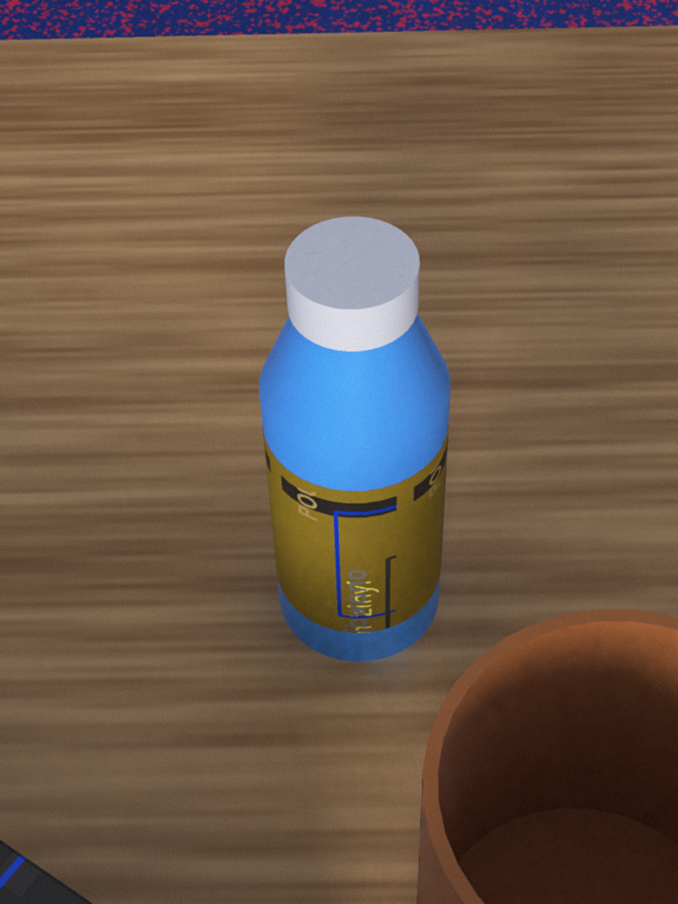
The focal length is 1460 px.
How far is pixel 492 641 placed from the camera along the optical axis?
16.25 inches

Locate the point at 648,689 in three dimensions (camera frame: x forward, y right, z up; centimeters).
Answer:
(32.6, 6.9, -5.3)

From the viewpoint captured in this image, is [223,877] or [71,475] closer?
[223,877]

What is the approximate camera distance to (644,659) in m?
0.32

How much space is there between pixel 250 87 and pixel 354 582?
0.886 ft

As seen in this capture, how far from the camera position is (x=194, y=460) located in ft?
1.50

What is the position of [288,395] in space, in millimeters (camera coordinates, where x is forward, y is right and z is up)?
(340, -12, 13)

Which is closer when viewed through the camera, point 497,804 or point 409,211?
point 497,804

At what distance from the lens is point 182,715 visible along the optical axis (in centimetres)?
40.0

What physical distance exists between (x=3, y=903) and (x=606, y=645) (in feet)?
0.45

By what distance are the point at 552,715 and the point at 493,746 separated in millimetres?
16

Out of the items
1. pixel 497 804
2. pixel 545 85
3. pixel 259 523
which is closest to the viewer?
pixel 497 804

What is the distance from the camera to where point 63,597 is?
426 millimetres

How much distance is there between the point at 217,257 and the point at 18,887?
10.65 inches

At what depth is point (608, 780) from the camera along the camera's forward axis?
36.2 centimetres

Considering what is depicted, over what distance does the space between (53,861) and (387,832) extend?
8.6cm

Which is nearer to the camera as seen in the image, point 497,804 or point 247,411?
point 497,804

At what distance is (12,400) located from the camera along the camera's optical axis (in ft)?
1.56

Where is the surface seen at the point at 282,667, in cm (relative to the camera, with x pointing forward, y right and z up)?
(40.9, -1.6, -6.0)

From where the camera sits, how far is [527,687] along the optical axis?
321 mm

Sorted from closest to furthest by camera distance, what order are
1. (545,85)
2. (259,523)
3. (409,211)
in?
(259,523)
(409,211)
(545,85)

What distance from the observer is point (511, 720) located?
33.0cm

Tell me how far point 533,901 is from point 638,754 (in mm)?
47
